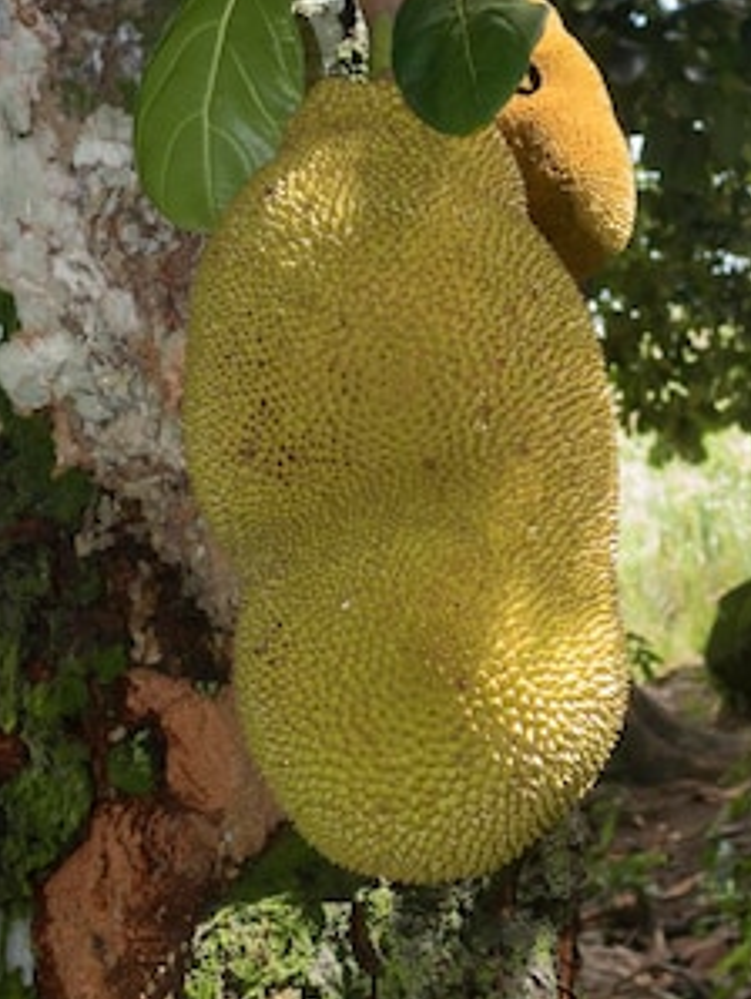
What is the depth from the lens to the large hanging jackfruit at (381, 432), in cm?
73.0
